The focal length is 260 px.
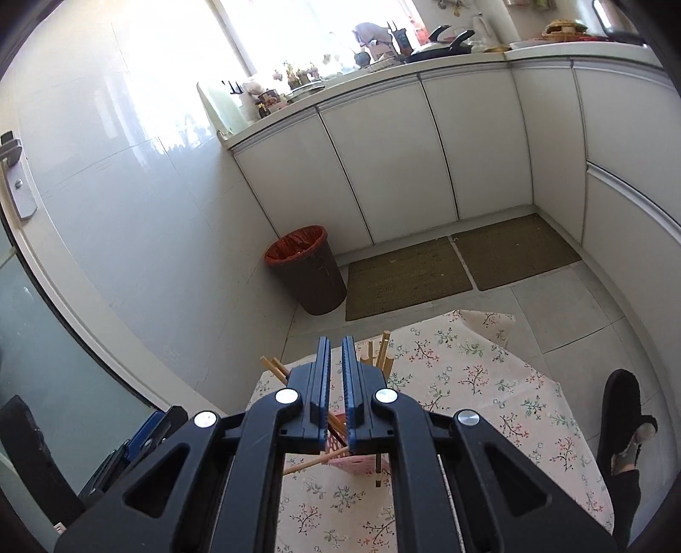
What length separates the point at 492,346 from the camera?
387 millimetres

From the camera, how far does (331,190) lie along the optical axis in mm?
1010

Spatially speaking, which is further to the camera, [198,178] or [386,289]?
[386,289]

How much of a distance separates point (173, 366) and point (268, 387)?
242 mm

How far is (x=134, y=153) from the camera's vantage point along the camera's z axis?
1.583 feet

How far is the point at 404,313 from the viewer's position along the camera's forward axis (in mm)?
892

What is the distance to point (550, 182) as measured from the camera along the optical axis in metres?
0.703

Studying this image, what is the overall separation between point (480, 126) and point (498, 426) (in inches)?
38.71

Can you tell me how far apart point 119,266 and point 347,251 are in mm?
932

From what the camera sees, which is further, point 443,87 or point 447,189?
point 447,189

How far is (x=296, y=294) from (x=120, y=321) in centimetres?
73.4

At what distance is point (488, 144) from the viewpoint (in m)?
0.799

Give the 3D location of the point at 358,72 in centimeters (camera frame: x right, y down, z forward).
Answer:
(12.1, -113.7, 108.7)

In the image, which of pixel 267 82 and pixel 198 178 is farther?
pixel 267 82

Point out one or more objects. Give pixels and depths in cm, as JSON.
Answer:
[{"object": "floral cloth", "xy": [490, 383], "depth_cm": 35.0}]

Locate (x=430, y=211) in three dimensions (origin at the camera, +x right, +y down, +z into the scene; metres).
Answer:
(0.397, -0.295, 1.025)

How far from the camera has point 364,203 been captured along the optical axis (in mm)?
1035

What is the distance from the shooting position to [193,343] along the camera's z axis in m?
0.598
